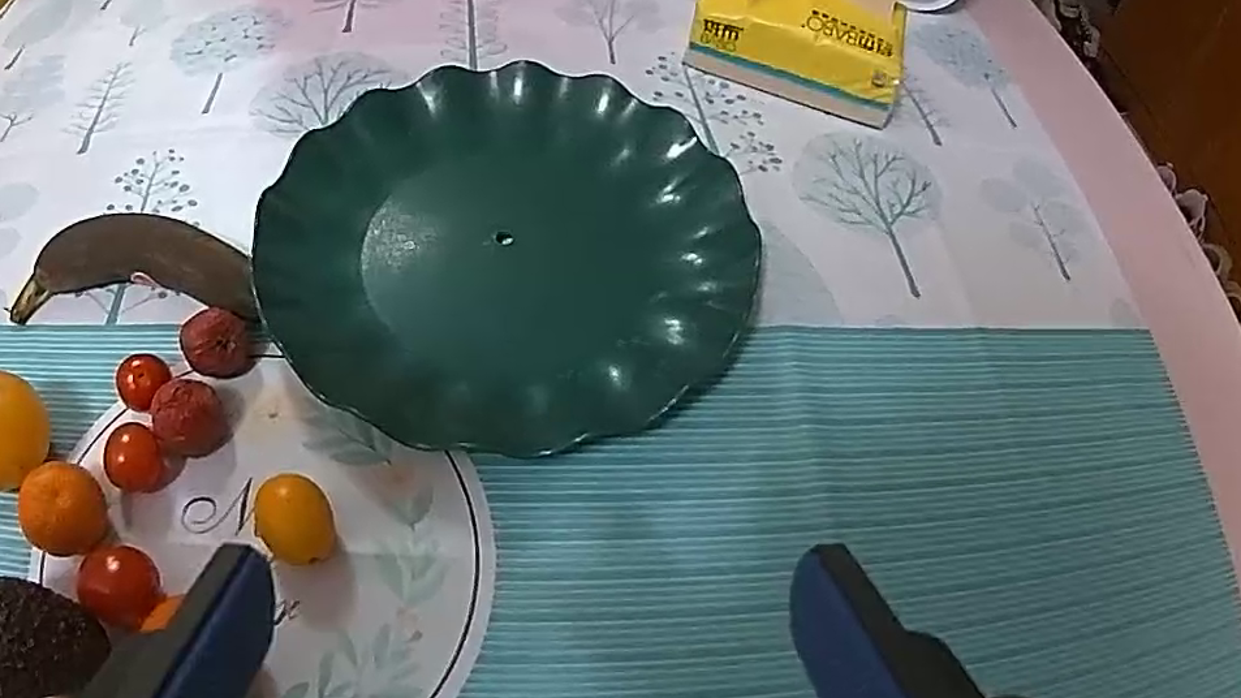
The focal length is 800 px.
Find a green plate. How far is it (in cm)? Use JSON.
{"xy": [517, 257], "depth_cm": 38.3}
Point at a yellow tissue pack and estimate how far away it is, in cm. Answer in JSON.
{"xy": [800, 16], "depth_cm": 43.6}
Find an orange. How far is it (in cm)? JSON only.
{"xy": [293, 521], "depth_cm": 28.4}
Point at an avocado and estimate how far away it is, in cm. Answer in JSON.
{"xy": [11, 645], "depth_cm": 22.4}
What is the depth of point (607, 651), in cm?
28.6
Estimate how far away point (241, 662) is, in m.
0.101
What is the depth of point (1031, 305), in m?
0.386
